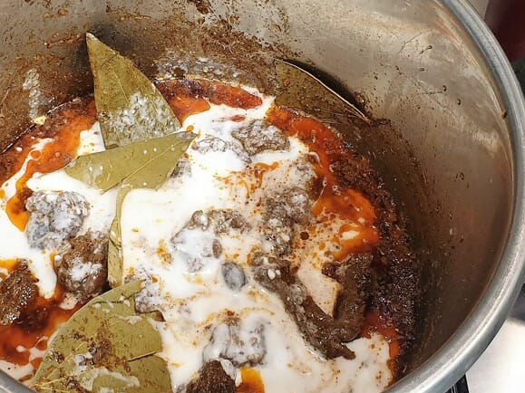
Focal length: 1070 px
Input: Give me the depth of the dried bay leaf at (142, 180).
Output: Somewhere near 46.0 cm.
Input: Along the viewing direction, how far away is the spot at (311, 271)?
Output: The depth is 44.8 cm.
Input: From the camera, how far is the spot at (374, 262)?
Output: About 45.3 cm from the camera.
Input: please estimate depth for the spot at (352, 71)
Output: Around 46.7 cm.
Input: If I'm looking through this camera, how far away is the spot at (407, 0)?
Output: Roughly 41.2 cm from the viewpoint.
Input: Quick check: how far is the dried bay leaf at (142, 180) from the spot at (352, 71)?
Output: Estimated: 10.4 cm.
